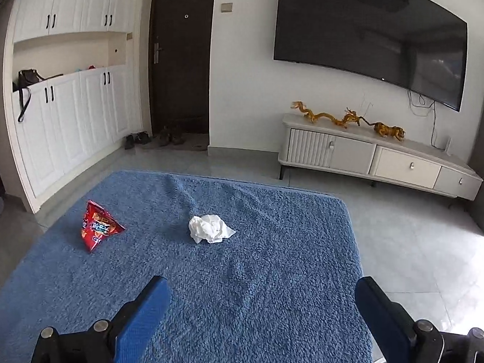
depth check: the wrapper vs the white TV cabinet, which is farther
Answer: It's the white TV cabinet.
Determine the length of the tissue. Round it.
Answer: close to 7 cm
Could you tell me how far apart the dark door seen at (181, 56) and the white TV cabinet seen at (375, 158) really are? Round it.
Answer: approx 209 cm
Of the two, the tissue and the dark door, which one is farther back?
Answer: The dark door lies farther out.
